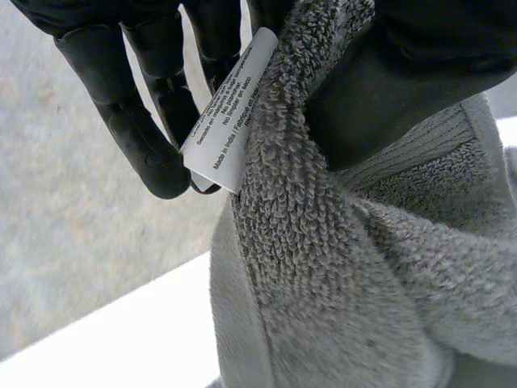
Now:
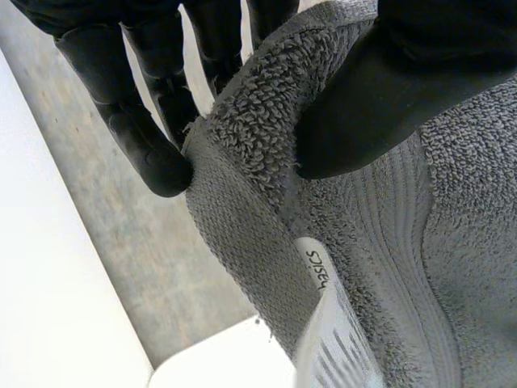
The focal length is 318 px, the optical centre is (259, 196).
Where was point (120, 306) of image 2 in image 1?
out of view
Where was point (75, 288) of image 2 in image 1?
out of view
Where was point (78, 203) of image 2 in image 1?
out of view
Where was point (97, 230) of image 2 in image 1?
out of view
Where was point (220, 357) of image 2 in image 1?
[57, 355]
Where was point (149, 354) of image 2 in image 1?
out of view
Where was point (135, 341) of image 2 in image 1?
out of view
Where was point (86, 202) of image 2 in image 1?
out of view
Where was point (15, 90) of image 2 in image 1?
out of view
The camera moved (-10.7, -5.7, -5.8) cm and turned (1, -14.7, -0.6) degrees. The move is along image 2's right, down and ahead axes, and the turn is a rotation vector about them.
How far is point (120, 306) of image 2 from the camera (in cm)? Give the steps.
In image 1: out of view, so can't triangulate
Depth by eye ≈ 66.9 cm
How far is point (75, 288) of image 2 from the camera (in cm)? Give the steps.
In image 1: out of view, so can't triangulate
Depth by eye ≈ 55.1 cm
